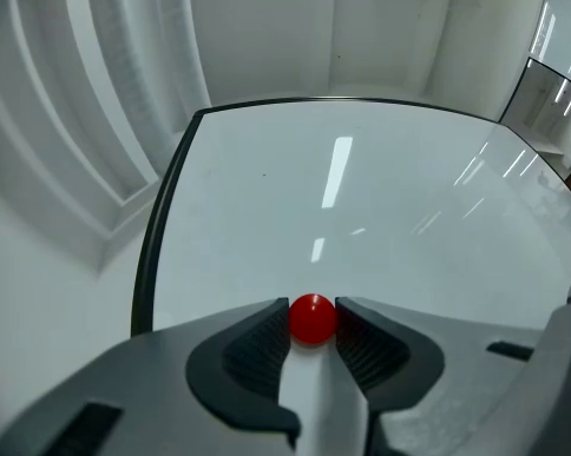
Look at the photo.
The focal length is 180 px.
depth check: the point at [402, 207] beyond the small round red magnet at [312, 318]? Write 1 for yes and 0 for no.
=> 1
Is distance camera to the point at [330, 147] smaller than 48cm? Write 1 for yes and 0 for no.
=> 1
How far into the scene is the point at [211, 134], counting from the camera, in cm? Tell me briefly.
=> 25.8cm, roughly.
